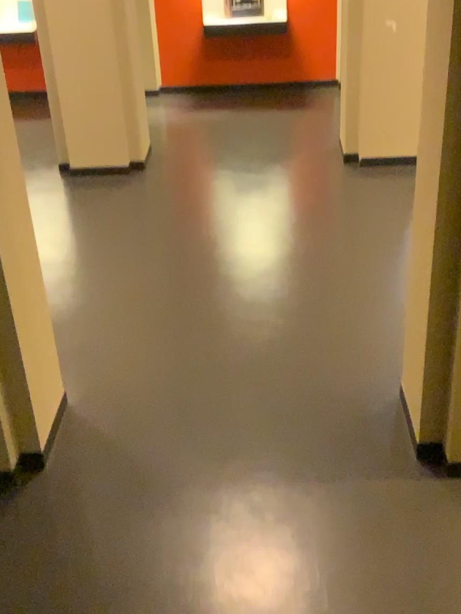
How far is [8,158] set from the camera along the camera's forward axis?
155 inches

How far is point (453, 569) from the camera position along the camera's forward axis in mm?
3685

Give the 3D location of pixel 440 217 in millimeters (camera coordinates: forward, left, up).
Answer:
(3671, -907, 383)

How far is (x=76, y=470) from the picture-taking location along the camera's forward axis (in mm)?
4406

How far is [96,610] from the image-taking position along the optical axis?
3.59 metres

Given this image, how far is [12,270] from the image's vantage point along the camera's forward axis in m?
4.01

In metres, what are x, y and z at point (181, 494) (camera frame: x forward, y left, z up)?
(4.20, 0.24, -0.92)

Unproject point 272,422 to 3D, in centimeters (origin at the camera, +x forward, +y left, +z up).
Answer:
(467, -23, -63)

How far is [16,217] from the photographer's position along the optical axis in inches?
160

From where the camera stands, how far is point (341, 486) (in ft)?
13.8

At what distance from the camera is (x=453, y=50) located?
333cm

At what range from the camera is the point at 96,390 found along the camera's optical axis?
5.00 meters
